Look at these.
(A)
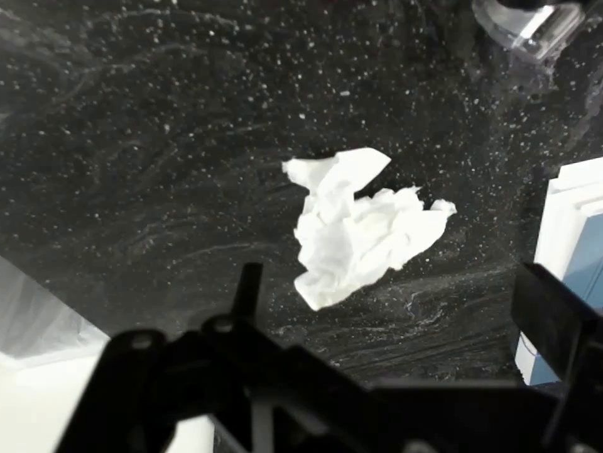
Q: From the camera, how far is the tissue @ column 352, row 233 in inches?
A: The camera is 10.0 in from the tissue @ column 352, row 233.
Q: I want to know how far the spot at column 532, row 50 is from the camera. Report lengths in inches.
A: It's about 7.0 in away.
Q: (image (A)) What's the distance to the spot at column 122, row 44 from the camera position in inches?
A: Around 6.4 in.
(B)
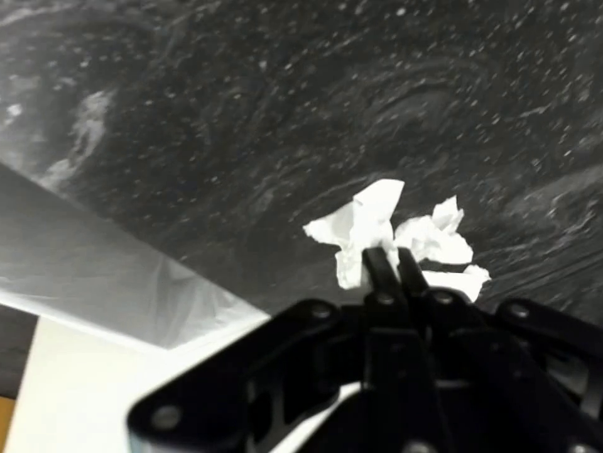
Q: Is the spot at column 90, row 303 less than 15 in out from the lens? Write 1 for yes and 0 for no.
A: 0
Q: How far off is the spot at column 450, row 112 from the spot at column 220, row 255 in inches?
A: Approximately 6.0 in.
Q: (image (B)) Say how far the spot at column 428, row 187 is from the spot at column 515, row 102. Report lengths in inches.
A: Roughly 2.4 in.
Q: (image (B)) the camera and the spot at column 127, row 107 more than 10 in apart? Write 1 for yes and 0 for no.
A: 0
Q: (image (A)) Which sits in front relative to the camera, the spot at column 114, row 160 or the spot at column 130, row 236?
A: It's the spot at column 114, row 160.
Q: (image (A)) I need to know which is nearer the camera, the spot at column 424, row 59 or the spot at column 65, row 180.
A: The spot at column 424, row 59 is closer.
